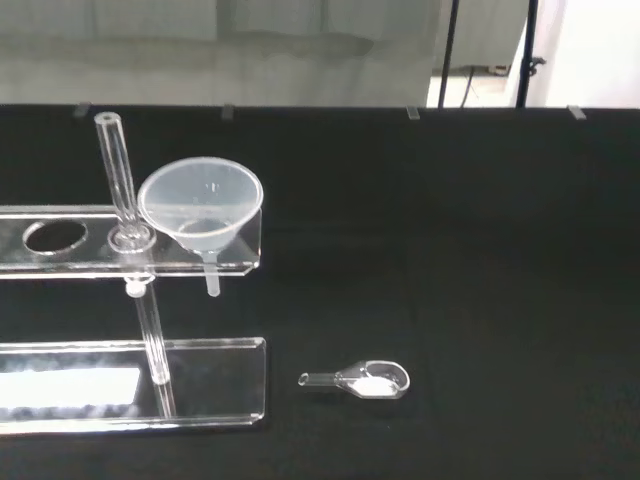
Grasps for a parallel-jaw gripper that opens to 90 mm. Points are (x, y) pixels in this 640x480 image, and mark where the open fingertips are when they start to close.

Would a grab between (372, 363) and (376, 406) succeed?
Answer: Yes

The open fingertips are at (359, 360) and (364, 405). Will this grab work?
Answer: Yes

